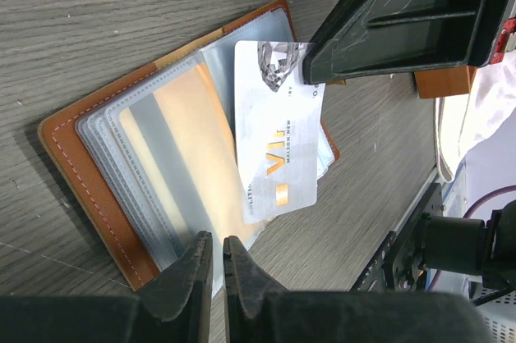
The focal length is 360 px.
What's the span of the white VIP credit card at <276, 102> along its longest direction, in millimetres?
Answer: Approximately 85 mm.
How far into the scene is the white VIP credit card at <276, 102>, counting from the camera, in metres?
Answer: It's 0.172 m away.
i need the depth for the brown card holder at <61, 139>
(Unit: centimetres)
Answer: Around 11.2 cm.
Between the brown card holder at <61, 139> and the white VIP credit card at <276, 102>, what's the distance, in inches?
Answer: Roughly 4.0 in in a straight line.
